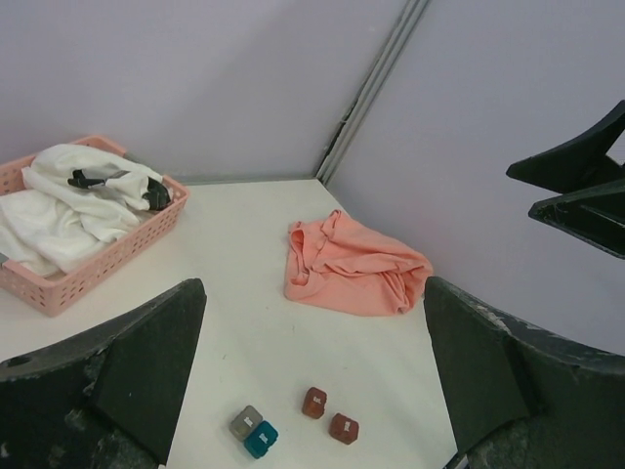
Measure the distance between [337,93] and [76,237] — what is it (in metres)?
0.669

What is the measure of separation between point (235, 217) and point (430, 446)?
555 millimetres

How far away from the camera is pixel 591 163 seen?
371 mm

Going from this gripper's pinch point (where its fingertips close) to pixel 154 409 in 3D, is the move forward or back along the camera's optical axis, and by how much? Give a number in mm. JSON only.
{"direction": "back", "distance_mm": 48}

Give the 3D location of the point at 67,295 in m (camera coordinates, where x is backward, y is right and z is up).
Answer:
(-0.498, -0.331, -0.081)

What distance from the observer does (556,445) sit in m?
0.069

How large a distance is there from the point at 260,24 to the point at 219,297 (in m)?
0.497

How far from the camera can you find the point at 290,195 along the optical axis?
37.50 inches

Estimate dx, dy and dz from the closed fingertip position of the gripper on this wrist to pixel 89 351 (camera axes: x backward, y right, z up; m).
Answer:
(0.072, -0.045, -0.005)

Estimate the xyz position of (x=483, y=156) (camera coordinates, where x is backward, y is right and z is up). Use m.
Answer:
(-0.806, 0.351, 0.164)

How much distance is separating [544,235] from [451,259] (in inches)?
8.09

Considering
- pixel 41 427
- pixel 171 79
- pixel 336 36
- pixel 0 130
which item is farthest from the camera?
pixel 336 36

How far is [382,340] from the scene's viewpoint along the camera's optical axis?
734 mm

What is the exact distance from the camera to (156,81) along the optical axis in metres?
0.661

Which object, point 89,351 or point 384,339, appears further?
point 384,339

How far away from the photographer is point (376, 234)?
894mm

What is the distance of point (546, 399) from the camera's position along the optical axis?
0.228 feet

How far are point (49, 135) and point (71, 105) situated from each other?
0.066 m

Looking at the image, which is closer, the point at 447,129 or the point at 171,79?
the point at 171,79

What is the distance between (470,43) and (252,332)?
0.719 meters

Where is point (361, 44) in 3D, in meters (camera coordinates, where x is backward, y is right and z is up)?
(-0.874, 0.100, 0.437)

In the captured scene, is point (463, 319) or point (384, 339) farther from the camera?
point (384, 339)

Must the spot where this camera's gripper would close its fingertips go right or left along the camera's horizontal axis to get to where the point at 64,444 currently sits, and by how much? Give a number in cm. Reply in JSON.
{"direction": "left", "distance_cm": 4.3}

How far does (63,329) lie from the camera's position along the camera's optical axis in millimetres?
497

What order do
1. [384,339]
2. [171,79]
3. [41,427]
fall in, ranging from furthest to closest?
1. [384,339]
2. [171,79]
3. [41,427]

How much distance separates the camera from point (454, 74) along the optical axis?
82.0 cm

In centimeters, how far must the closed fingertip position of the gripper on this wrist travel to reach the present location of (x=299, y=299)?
56.8
